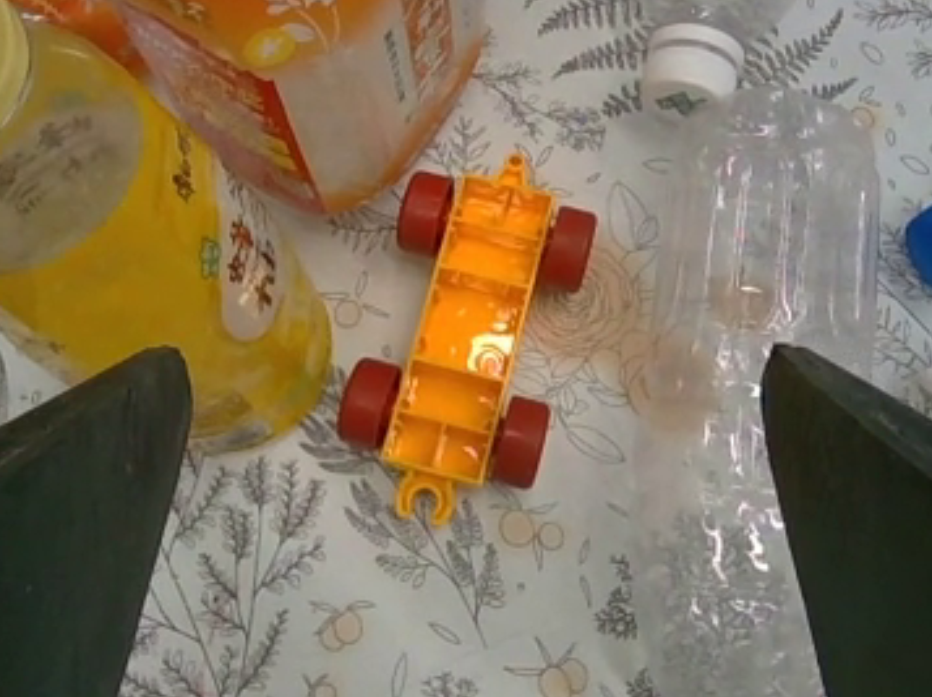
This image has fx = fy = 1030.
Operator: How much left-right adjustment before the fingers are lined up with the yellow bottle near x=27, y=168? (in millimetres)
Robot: Left: 67 mm.
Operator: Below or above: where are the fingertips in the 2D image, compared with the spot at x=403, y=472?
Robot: Above.
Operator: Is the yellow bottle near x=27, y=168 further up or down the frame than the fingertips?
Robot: Up.
